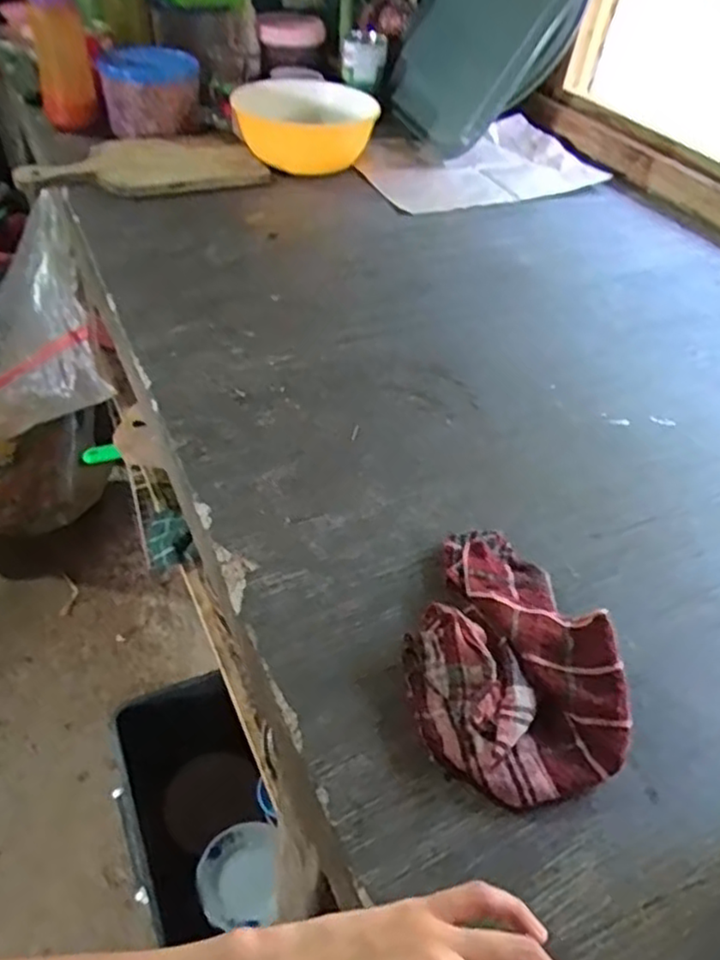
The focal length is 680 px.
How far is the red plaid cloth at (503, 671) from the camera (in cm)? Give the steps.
Opposite edges: (505, 537), (507, 808)
True span ≈ 16.6 cm
Apparent span = √((507 − 505)² + (808 − 537)²) = 271 px
Depth = focal length × true span / apparent span = 680 × 16.6 / 271 = 41.7 cm
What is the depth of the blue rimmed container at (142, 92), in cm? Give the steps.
Opposite edges: (102, 91), (199, 91)
True span ≈ 13.9 cm
Apparent span = 199 − 102 = 97 px
Depth = focal length × true span / apparent span = 680 × 13.9 / 97 = 97.4 cm
